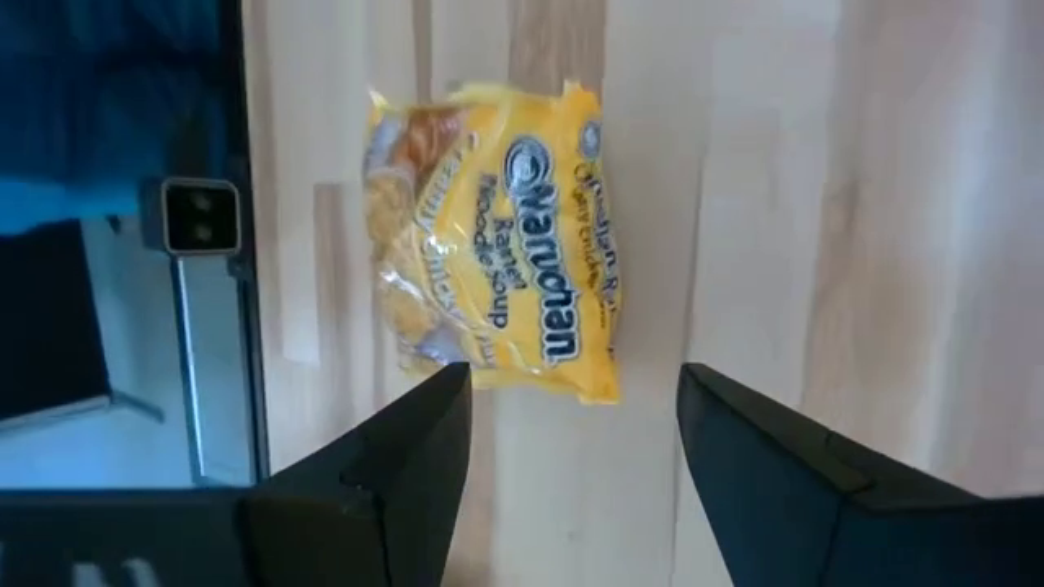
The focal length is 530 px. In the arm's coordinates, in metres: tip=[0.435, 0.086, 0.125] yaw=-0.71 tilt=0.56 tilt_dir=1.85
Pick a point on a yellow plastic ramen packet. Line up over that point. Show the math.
Yellow plastic ramen packet: at (486, 206)
Where the gripper would land: (696, 325)
Gap right in the picture ≈ -0.071 m
Gap up in the picture ≈ 0.047 m
Picture right, in the arm's axes = (cos(yaw), sin(yaw)) = (cos(-0.71), sin(-0.71)) = (0.758, -0.652)
Picture up, in the arm's axes = (-sin(yaw), cos(yaw)) = (0.652, 0.758)
Move = gap right * picture right + gap up * picture up = -0.071 * (0.758, -0.652) + 0.047 * (0.652, 0.758) = (-0.023, 0.082) m
New position = tip + move = (0.435, 0.086) + (-0.023, 0.082) = (0.412, 0.168) m
Length of the move = sqrt((-0.023)^2 + 0.082^2) = 0.085 m
Already lined up (within 0.02 m)? 0.085 >= 0.02, so no
